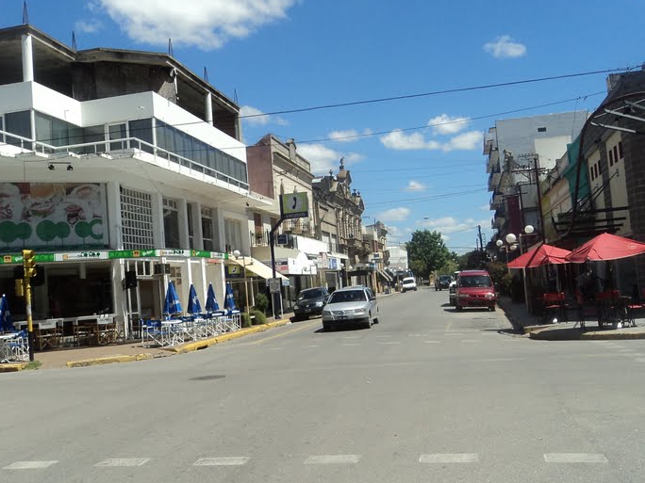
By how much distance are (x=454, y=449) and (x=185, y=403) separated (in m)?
5.36

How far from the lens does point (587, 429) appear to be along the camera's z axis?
7.84m

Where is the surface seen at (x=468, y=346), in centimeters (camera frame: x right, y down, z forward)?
(373, 270, 1825)

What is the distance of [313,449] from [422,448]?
116 cm

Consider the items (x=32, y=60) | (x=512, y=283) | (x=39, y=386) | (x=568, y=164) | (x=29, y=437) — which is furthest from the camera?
(x=512, y=283)

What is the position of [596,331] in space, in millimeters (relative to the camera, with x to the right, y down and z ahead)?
(7100, 2362, 18735)

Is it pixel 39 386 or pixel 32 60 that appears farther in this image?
pixel 32 60

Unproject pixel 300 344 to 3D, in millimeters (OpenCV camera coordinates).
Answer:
(-709, 3240, 21863)

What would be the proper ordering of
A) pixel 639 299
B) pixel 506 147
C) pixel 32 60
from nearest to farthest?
pixel 639 299 < pixel 32 60 < pixel 506 147

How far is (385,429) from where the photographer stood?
27.4ft

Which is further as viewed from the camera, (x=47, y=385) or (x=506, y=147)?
(x=506, y=147)

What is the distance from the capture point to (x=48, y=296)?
27434mm

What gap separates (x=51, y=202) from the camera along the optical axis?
85.6ft

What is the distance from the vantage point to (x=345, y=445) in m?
7.64

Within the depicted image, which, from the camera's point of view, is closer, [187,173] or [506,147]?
[187,173]

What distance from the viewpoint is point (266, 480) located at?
252 inches

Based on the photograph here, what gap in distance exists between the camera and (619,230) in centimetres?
2580

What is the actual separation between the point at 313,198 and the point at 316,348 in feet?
141

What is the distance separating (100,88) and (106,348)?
13.2 meters

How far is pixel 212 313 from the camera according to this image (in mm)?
27693

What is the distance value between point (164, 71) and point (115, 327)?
13.3m

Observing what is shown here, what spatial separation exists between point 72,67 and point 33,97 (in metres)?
6.13

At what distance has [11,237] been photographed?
2546cm
